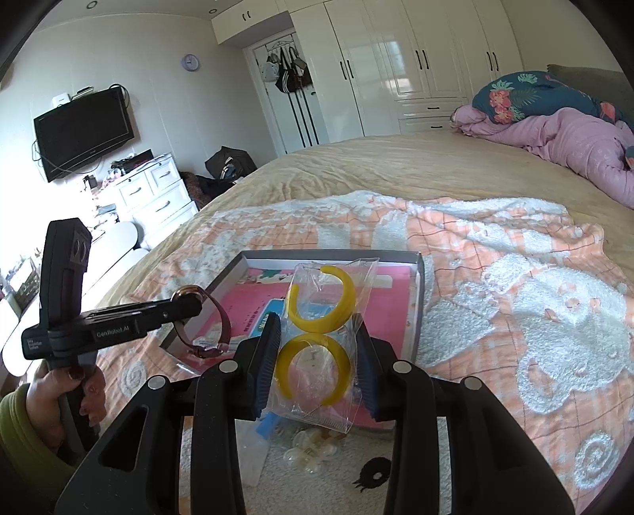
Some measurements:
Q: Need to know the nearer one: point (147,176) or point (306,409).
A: That's point (306,409).
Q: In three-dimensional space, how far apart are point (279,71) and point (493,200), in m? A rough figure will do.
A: That's roughly 3.3m.
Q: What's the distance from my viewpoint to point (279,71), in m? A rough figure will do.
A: 2.5m, roughly.
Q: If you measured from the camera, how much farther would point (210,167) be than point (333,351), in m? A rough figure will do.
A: 2.0m more distance.
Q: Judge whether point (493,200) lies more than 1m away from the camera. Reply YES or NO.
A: NO
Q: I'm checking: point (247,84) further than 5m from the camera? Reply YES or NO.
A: NO
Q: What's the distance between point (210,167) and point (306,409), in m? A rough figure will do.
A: Approximately 2.5m.
